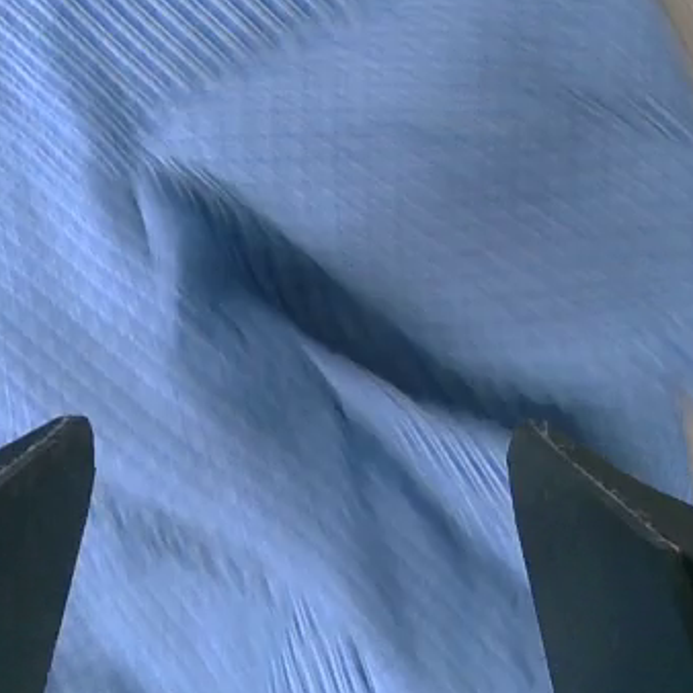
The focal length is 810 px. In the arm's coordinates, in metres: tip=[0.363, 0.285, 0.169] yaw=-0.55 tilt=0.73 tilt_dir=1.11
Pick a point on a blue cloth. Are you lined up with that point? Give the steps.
Blue cloth: at (306, 169)
Spot straight below the gripper: (340, 334)
Offset right in the picture ≈ -0.013 m
Offset up in the picture ≈ 0.060 m
Picture right, in the arm's axes = (cos(yaw), sin(yaw)) = (cos(-0.55), sin(-0.55)) = (0.853, -0.523)
Picture up, in the arm's axes = (-sin(yaw), cos(yaw)) = (0.523, 0.853)
Move = offset right × picture right + offset up × picture up = -0.013 × (0.853, -0.523) + 0.060 × (0.523, 0.853) = (0.020, 0.058) m
New position = tip + move = (0.363, 0.285) + (0.020, 0.058) = (0.383, 0.343) m
Distance to move = √(0.020² + 0.058²) = 0.061 m
Lined up (within 0.02 m)? 0.061 ≥ 0.02, so no
